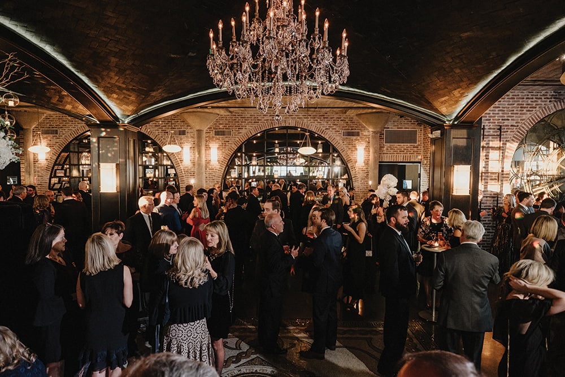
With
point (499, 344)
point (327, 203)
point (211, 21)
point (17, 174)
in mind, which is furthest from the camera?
point (17, 174)

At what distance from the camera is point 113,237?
383 cm

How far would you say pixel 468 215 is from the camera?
7344 mm

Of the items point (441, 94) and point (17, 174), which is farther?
point (17, 174)

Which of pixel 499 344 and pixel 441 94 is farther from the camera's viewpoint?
pixel 441 94

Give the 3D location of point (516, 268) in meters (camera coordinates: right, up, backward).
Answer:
(1.72, -0.59, -2.56)

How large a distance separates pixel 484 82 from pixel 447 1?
2437mm

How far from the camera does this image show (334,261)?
3.65 m

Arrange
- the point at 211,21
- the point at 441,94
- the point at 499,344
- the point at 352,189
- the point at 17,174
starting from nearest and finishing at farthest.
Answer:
the point at 499,344 → the point at 211,21 → the point at 441,94 → the point at 352,189 → the point at 17,174

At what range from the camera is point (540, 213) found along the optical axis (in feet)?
16.5

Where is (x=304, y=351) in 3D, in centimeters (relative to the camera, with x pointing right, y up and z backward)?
(24, -179, -381)

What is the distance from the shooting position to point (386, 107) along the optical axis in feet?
25.6

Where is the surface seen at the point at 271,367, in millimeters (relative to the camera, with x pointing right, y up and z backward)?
(-111, -1806, -3508)

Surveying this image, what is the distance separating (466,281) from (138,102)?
6.68 metres

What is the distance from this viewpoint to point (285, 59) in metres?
4.46

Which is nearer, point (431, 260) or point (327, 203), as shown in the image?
point (431, 260)

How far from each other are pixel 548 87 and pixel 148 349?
34.3 ft

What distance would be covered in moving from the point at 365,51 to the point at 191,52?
2.88 m

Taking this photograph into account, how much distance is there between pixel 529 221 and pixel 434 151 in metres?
2.94

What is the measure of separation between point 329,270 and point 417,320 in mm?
1923

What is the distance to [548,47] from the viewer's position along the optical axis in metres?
4.64

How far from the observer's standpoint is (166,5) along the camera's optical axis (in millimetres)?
4473

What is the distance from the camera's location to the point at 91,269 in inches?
103
